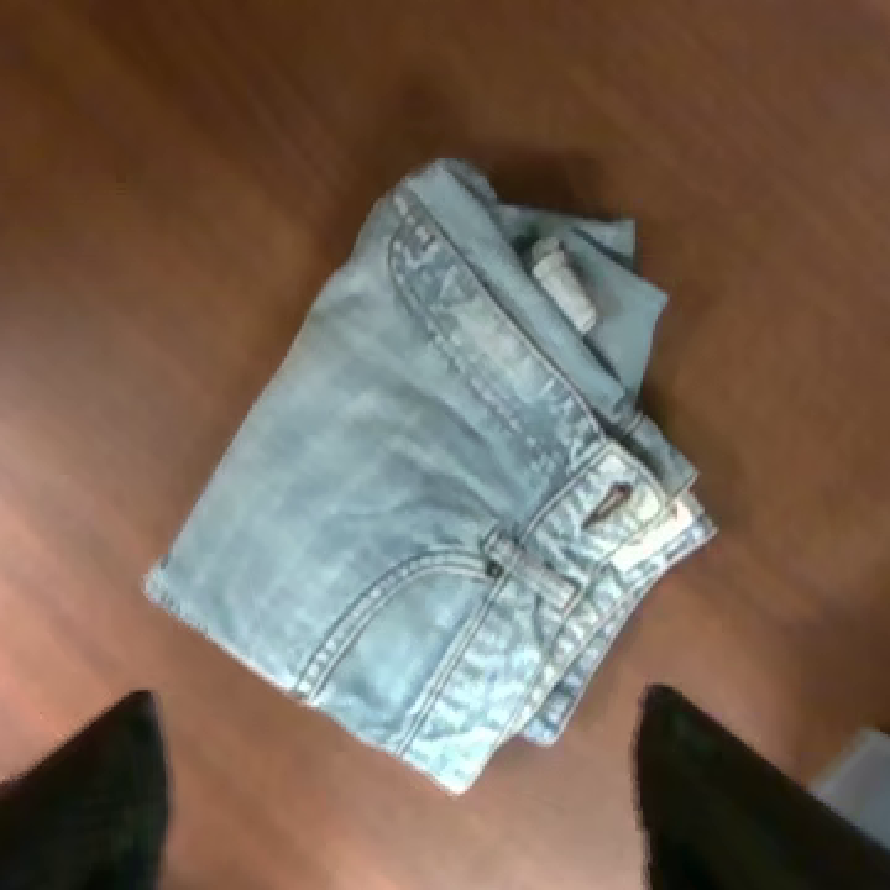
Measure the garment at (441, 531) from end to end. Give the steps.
Actual span ≈ 26.5 cm
Edge pixels: (329, 713), (631, 228)
Apparent span = √((631 − 329)² + (713 − 228)²) = 571 px
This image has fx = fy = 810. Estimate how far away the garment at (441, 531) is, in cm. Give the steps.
Depth = focal length × actual span / apparent span = 810 × 26.5 / 571 = 37.6 cm
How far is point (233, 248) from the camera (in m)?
0.404
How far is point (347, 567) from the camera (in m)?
0.367
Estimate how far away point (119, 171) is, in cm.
40.2
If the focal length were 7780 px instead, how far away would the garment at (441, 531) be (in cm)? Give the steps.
Depth = focal length × actual span / apparent span = 7780 × 26.5 / 571 = 361.1 cm
